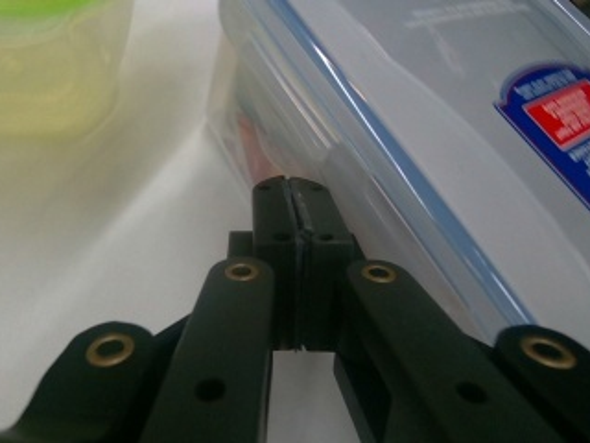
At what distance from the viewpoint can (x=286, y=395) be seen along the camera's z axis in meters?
0.120

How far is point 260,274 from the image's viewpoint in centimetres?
7.6

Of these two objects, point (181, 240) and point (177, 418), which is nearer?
point (177, 418)

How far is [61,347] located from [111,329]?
0.059 metres

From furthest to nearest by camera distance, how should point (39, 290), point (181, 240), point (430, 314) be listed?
1. point (181, 240)
2. point (39, 290)
3. point (430, 314)

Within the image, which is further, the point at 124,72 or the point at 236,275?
the point at 124,72

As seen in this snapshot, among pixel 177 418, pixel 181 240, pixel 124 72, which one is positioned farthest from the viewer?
pixel 124 72

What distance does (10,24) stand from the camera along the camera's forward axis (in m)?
0.151

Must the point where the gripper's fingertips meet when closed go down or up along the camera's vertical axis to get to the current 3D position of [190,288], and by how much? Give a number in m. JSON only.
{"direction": "down", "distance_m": 0.020}

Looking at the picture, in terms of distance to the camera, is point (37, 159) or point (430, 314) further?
point (37, 159)

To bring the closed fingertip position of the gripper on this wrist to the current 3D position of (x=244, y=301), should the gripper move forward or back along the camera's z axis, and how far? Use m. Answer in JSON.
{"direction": "back", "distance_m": 0.044}

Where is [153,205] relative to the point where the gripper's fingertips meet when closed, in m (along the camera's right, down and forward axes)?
(-0.049, -0.007, 0.023)

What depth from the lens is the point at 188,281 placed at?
127 millimetres

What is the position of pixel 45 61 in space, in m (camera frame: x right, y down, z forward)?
(-0.098, -0.063, 0.149)

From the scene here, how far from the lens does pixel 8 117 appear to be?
0.132 metres

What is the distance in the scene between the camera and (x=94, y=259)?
120 mm

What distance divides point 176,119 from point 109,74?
33 millimetres

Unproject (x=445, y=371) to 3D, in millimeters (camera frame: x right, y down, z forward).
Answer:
(20, 20, 56)

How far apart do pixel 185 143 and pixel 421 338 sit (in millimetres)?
120

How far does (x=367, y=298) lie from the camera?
72 mm

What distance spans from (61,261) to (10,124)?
5.6 cm

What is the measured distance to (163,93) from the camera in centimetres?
16.1

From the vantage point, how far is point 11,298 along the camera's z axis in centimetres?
10.6

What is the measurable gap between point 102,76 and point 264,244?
0.386 ft

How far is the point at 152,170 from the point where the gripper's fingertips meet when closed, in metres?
0.063

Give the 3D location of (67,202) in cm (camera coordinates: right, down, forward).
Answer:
(-7.5, -0.6, 12.5)

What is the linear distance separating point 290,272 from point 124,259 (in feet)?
0.211
